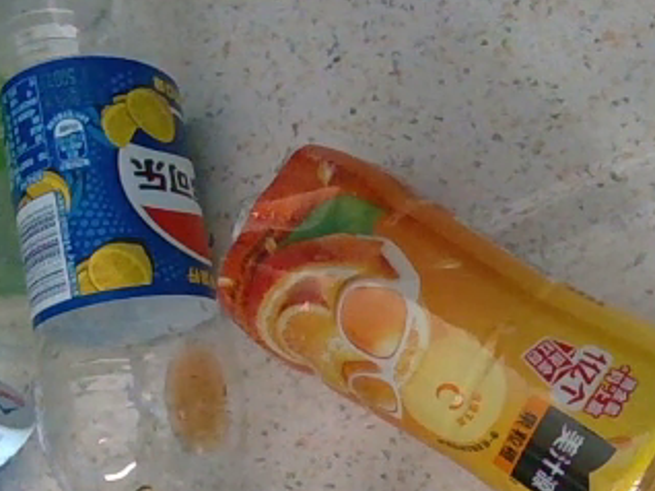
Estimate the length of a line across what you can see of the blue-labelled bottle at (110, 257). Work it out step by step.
True span ≈ 5.4 cm
Endpoints: (26, 270), (209, 242)
Span in pixels = √((209 − 26)² + (270 − 242)²) = 185 px
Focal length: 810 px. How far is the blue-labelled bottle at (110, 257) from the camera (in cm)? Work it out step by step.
Distance = focal length × true span / span in pixels = 810 × 5.4 / 185 = 23.6 cm
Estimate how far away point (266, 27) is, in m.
0.29
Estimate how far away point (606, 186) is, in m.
0.25
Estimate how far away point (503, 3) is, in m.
0.26
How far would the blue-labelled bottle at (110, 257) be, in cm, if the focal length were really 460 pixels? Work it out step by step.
Distance = focal length × true span / span in pixels = 460 × 5.4 / 185 = 13.4 cm
